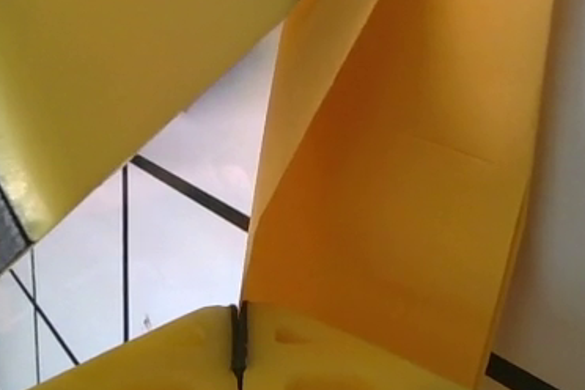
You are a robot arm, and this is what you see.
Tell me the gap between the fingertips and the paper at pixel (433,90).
I estimate 47 mm.
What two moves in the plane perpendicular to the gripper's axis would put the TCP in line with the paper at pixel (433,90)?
It's 28 mm right and 35 mm up in the gripper's frame.
